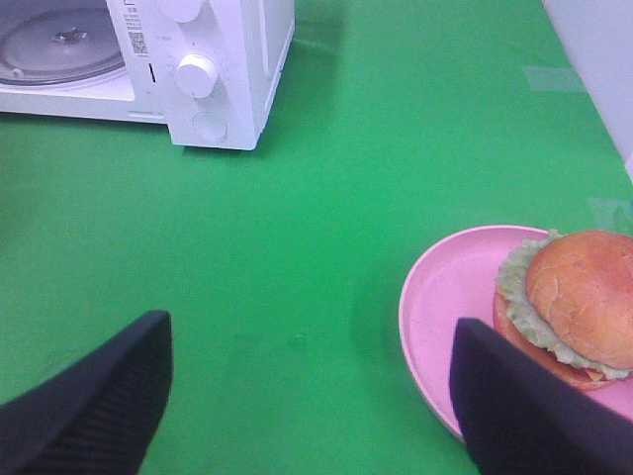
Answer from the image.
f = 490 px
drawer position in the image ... not found
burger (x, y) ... <579, 302>
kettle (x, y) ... not in this picture
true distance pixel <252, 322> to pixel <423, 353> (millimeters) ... 140
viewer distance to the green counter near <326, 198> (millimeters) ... 505
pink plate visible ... yes
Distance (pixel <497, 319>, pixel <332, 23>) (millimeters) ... 535
